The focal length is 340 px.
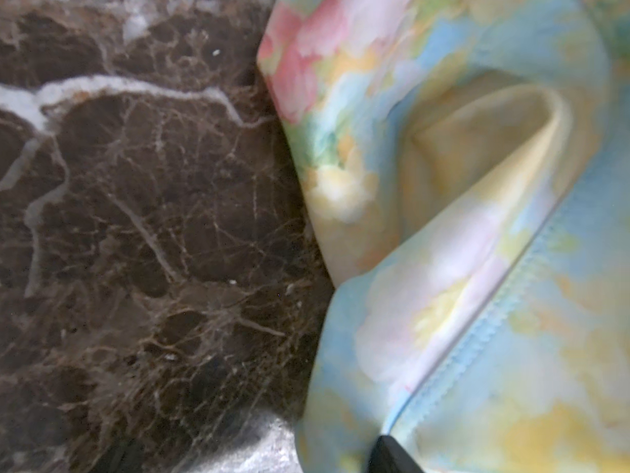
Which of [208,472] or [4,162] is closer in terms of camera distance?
[4,162]

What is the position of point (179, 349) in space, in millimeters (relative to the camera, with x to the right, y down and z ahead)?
(-43, 34, 102)

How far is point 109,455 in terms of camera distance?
73 millimetres

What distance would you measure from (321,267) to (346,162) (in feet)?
0.11

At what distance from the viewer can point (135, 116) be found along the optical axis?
99 mm

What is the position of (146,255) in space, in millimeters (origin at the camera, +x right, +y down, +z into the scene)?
(-52, 6, 99)

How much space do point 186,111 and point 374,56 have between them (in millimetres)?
58

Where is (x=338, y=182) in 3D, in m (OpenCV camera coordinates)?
(0.006, -0.016, 0.117)

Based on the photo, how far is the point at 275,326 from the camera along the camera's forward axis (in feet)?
0.38

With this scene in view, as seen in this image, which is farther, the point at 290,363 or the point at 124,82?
the point at 290,363

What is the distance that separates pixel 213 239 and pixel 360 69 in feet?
0.21

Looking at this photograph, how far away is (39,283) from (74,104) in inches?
1.94

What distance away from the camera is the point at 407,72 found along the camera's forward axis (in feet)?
0.38

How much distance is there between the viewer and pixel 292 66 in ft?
0.34

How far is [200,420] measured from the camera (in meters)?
0.10

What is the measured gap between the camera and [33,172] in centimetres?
8.6

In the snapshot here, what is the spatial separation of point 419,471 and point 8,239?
4.71 inches

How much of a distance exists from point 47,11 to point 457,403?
0.520ft

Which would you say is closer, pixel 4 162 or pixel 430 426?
pixel 4 162

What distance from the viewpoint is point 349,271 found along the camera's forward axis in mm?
120

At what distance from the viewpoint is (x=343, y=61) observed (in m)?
0.10
